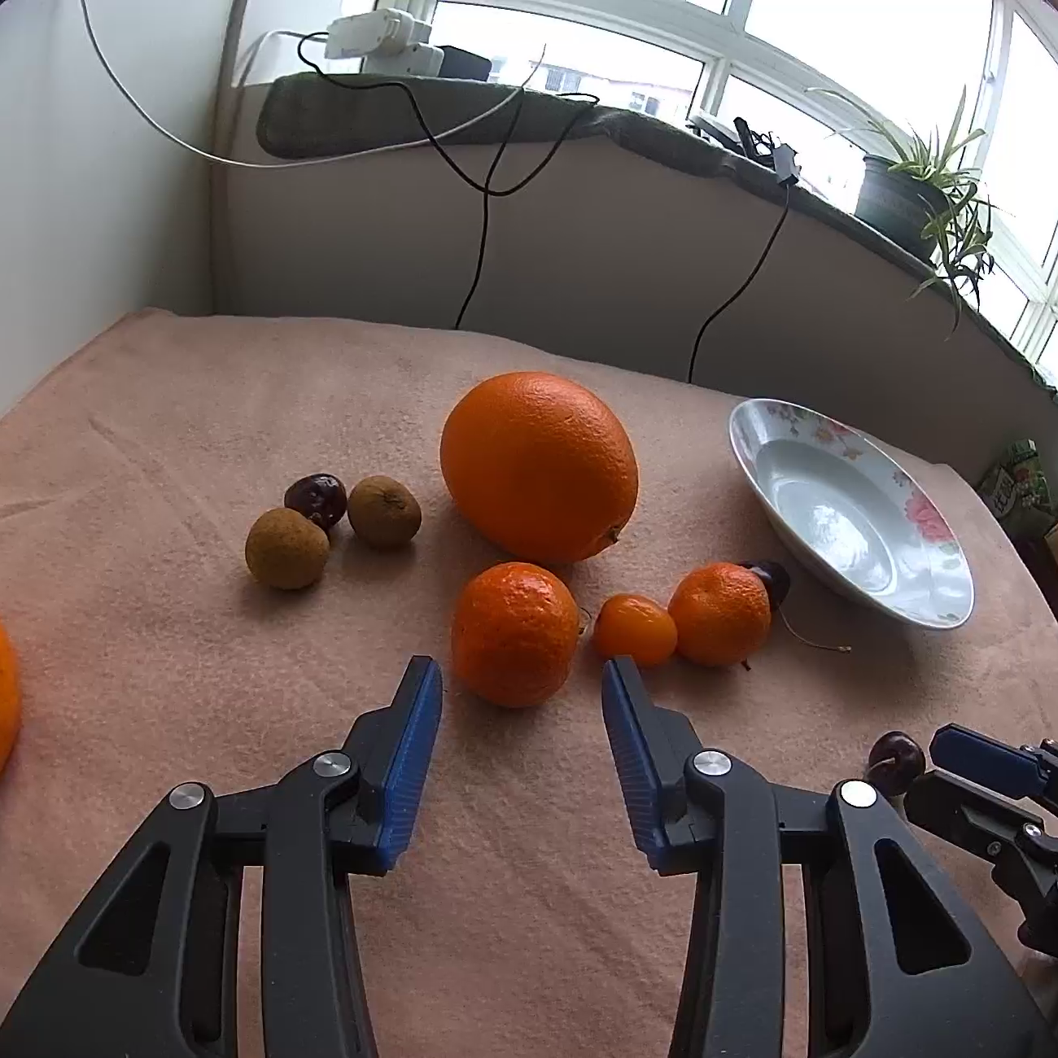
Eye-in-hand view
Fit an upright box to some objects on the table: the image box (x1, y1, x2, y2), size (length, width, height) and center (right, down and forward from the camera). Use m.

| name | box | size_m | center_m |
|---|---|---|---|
| large orange fruit | [452, 562, 579, 707] | [0.032, 0.029, 0.034] | [-0.006, 0.033, 0.137] |
| brown longan fruit | [245, 508, 330, 590] | [0.026, 0.018, 0.020] | [-0.078, 0.008, 0.150] |
| large orange fruit | [667, 562, 771, 666] | [0.034, 0.026, 0.029] | [0.064, 0.033, 0.163] |
| brown longan fruit | [348, 475, 422, 549] | [0.024, 0.017, 0.018] | [-0.051, -0.005, 0.174] |

